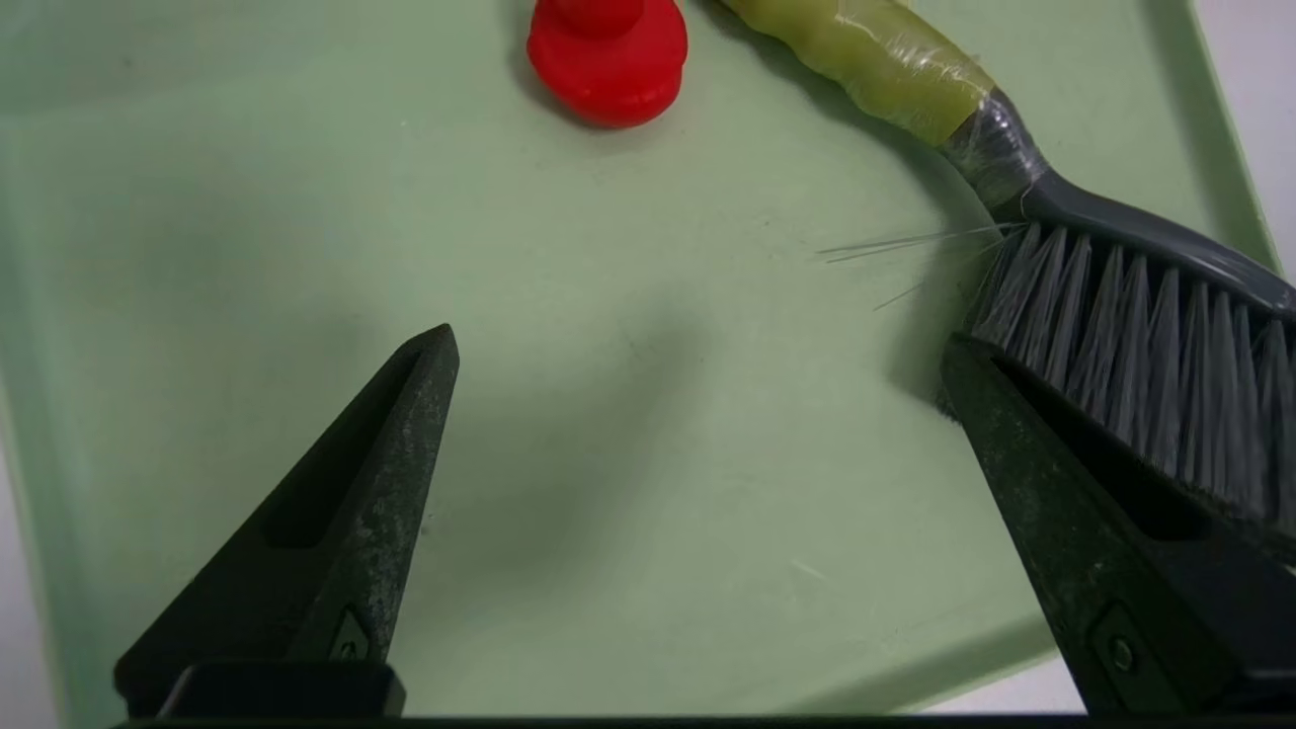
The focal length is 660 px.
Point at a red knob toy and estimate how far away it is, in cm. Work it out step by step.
Location: (608, 55)
Opposite edges: (532, 64), (683, 64)
Apparent span = 683 - 532 = 151 px
True span ~ 4.4 cm
Distance = focal length * true span / apparent span = 660 * 4.4 / 151 = 19.2 cm
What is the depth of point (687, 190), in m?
0.205
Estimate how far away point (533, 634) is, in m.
0.184
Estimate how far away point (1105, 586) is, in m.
0.078
